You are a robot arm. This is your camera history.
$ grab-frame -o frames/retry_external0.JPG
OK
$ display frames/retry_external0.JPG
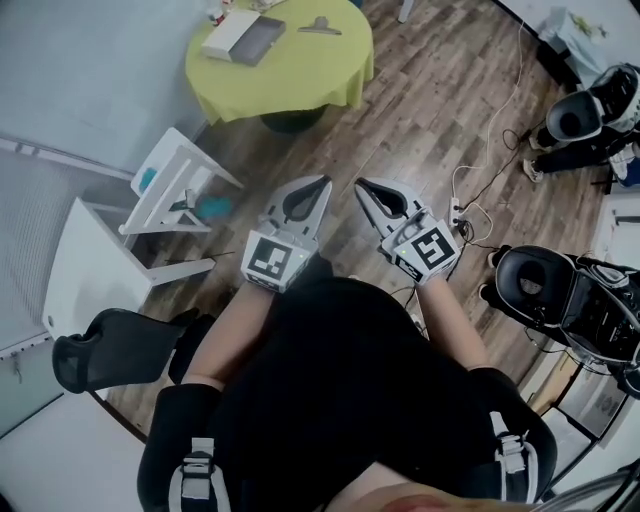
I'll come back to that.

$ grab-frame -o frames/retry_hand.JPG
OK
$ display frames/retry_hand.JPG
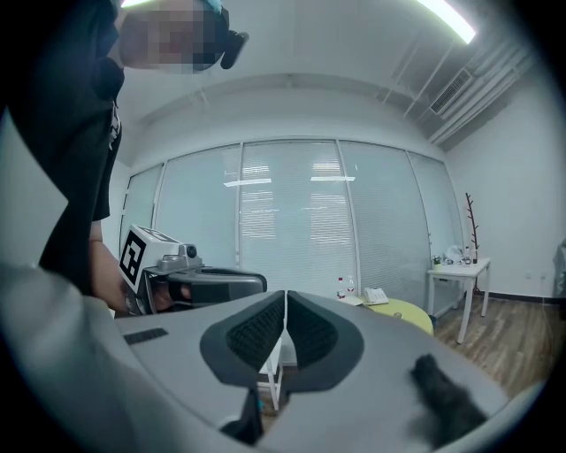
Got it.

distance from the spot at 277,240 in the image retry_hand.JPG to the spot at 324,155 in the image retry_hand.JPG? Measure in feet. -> approximately 3.4 feet
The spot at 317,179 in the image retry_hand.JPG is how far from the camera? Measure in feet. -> approximately 4.2 feet
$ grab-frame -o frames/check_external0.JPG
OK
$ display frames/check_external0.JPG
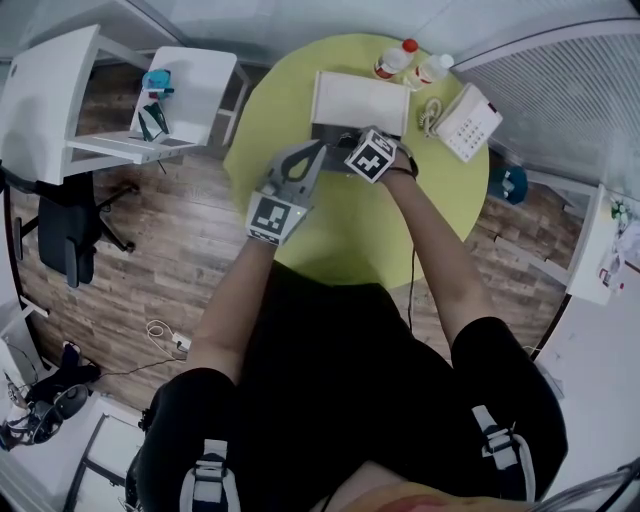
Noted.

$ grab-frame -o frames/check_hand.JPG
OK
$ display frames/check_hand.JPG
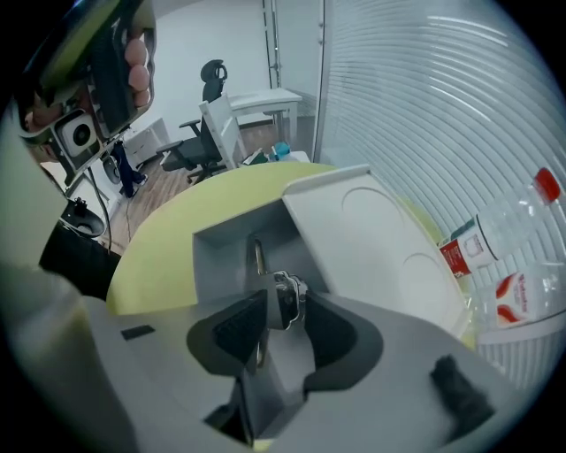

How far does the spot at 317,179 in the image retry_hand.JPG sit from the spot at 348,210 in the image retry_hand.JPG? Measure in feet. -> approximately 1.4 feet
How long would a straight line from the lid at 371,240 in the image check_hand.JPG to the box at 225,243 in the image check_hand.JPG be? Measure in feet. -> approximately 0.6 feet
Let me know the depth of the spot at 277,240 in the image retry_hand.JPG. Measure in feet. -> approximately 3.9 feet
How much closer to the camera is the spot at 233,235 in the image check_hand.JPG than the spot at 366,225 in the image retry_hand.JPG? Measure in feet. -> 3.3 feet
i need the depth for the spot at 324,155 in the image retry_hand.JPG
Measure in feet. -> approximately 4.3 feet
